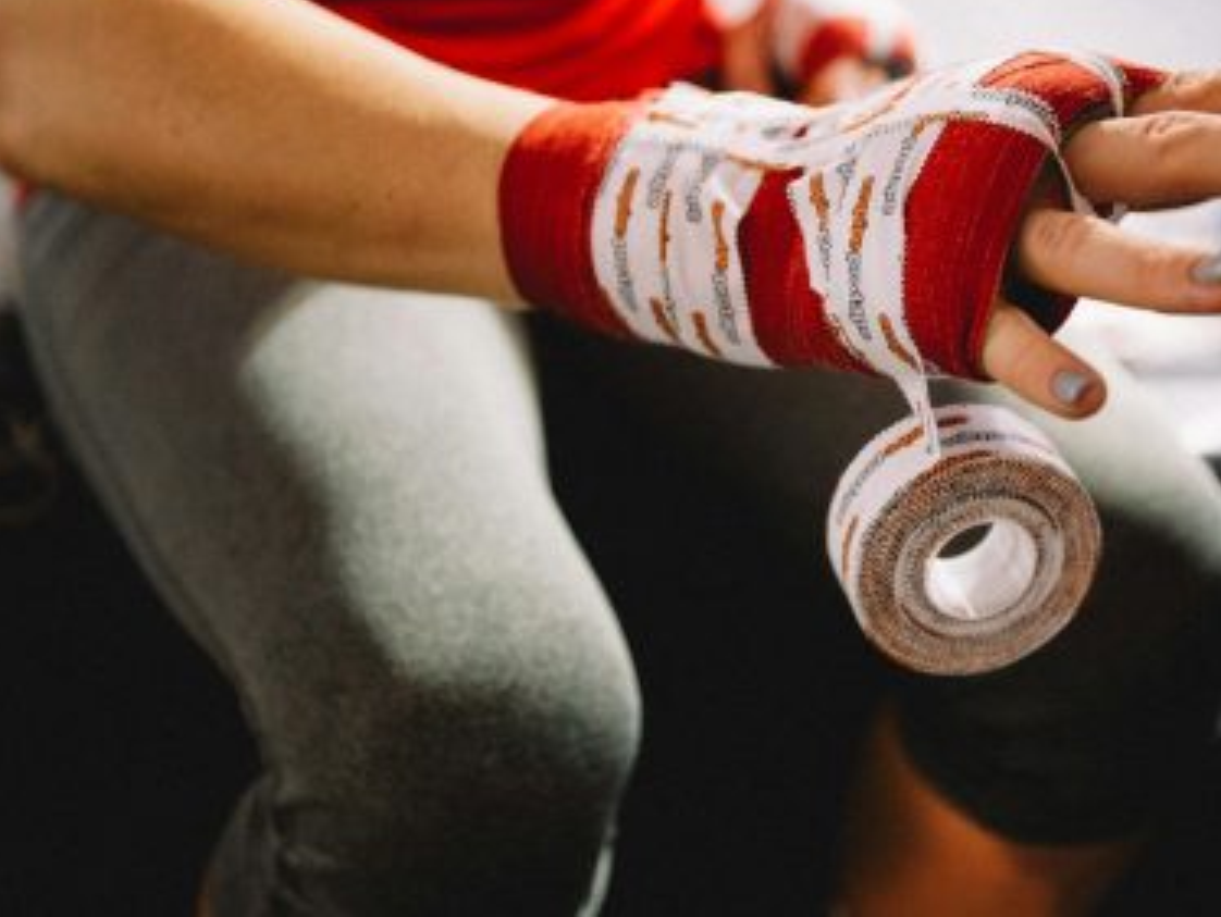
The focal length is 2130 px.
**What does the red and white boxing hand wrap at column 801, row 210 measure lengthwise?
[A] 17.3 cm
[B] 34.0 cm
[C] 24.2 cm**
A

